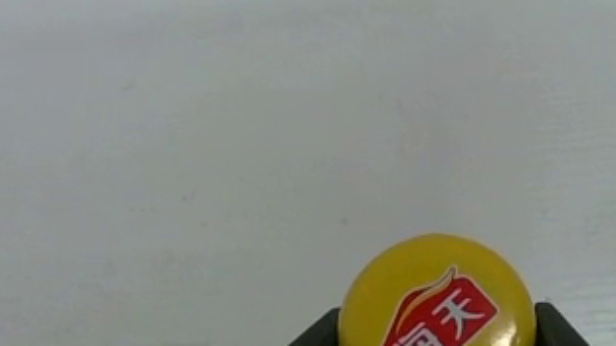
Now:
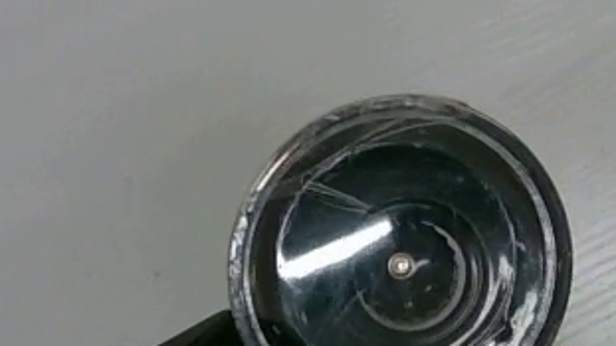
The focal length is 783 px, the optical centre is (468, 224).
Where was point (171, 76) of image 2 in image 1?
[604, 136]
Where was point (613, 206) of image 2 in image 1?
out of view
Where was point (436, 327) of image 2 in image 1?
out of view
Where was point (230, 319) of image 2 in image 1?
on the gripper
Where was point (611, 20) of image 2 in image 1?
out of view
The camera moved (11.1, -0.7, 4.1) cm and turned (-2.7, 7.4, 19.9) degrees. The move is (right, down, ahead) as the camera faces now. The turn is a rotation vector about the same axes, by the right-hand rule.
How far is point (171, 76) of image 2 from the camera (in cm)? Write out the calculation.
In image 1: (604, 136)
Lens distortion: small
Without the rotation = (604, 136) rotated by (2.7, -7.4, -19.9) degrees = (460, 77)
Shift in x = 460 - 171 = 289 px
Pixels from centre = 460 - 468 = -8 px
Depth = (focal length * move right - pixels from centre * move ahead) / shift = (783 * 11.1 - (-8) * 4.1) / 289 = (8691.3 - (-32.8)) / 289 = 8724.1 / 289 = 30.2 cm
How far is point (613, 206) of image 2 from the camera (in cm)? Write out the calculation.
In image 1: out of view, so can't triangulate
Estimated depth ~ 27.3 cm
